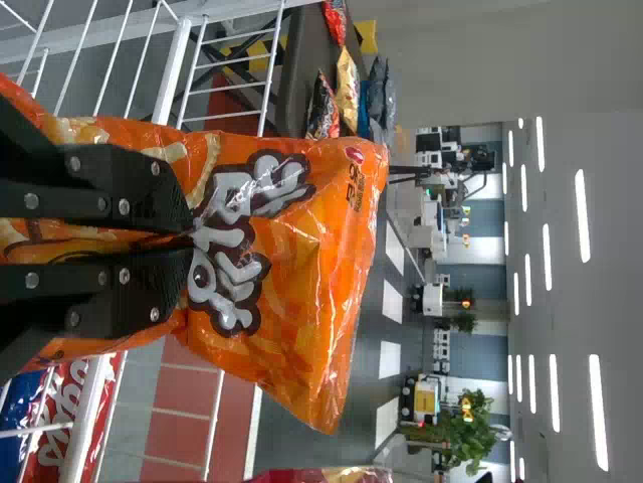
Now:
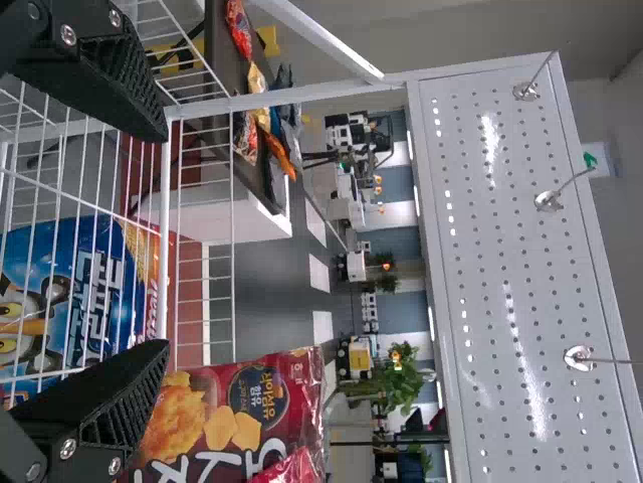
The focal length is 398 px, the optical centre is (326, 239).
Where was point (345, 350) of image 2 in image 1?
[410, 388]
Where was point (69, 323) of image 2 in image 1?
out of view
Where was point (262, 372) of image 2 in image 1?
out of view
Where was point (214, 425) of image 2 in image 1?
out of view
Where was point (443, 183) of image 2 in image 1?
out of view
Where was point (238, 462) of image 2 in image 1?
out of view
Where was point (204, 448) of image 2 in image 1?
out of view
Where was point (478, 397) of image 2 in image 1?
out of view
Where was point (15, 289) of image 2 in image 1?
out of view
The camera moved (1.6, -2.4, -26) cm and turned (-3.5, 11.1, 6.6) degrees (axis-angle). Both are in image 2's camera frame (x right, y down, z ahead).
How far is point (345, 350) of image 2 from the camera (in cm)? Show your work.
Match in image 1: (410, 388)
Lens distortion: small
With the camera's turn undone = (410, 388) rotated by (3.5, -11.1, -6.6) degrees = (345, 352)
Shift in y = 352 − 350 = 2 px, too small to triangulate
Depth by eye ≈ 789.9 cm
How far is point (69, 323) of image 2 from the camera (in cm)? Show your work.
Match in image 1: out of view, so can't triangulate
Depth by eye ≈ 44.9 cm
